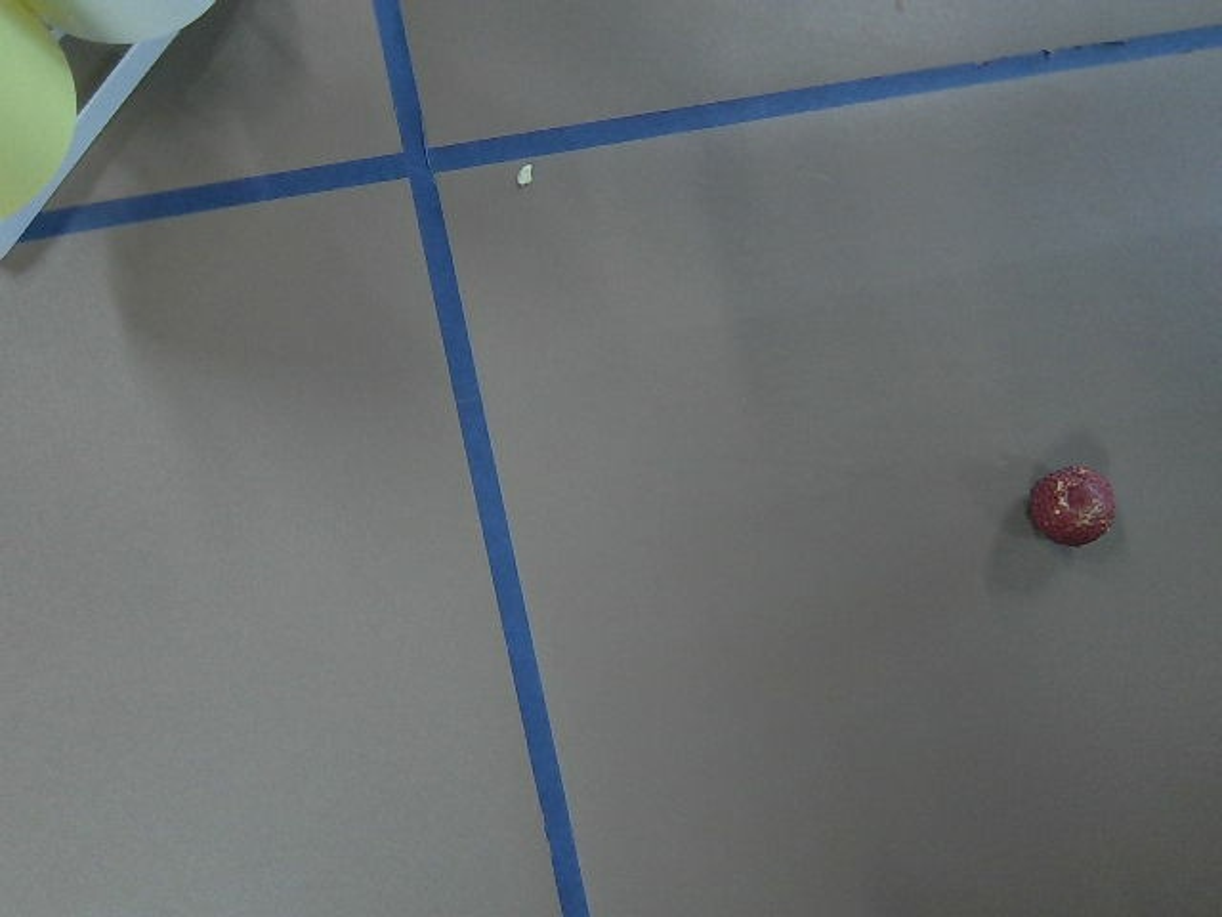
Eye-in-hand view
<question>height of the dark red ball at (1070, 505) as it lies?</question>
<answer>I'd say 27 mm.</answer>
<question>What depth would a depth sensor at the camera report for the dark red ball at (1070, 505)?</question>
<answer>The camera is 336 mm from the dark red ball at (1070, 505).</answer>
